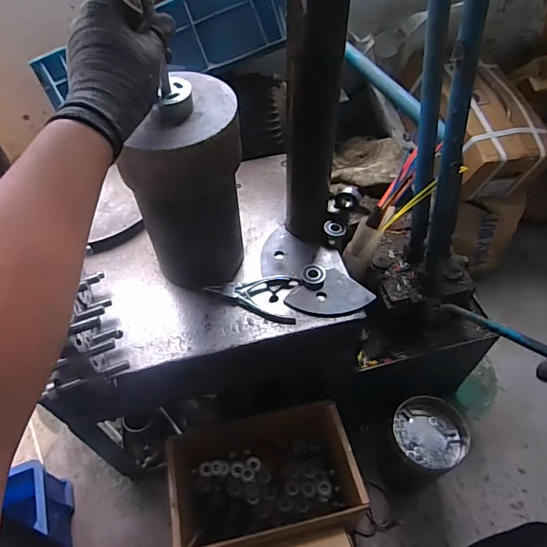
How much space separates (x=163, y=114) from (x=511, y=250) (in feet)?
3.930

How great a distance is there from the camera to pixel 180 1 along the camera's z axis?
0.719 meters

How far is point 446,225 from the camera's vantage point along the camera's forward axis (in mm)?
685

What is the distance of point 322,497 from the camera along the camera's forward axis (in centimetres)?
83.8

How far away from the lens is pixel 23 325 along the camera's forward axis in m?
0.251

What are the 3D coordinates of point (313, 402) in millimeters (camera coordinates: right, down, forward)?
(80, 271, 891)

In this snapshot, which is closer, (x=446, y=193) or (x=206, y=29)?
(x=446, y=193)

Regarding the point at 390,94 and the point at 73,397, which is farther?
the point at 390,94

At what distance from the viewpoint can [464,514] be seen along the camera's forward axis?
863 millimetres

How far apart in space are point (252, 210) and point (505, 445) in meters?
0.751

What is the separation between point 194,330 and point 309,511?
0.477 m

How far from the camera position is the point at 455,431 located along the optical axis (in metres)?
0.777

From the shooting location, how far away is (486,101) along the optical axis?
104.8cm

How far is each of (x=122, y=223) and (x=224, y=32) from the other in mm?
363

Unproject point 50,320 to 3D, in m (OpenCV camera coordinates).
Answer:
(-0.145, 0.032, 0.278)

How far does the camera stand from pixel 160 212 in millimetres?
518

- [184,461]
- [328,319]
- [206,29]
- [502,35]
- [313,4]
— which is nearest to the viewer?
[313,4]

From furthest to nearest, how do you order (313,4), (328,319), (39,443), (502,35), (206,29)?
(502,35) > (39,443) > (206,29) > (328,319) > (313,4)

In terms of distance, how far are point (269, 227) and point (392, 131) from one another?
0.566m

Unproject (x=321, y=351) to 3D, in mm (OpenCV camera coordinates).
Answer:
(95, 164, 886)

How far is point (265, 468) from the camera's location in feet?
2.917

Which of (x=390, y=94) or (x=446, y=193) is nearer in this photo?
(x=446, y=193)

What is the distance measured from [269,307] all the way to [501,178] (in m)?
0.776
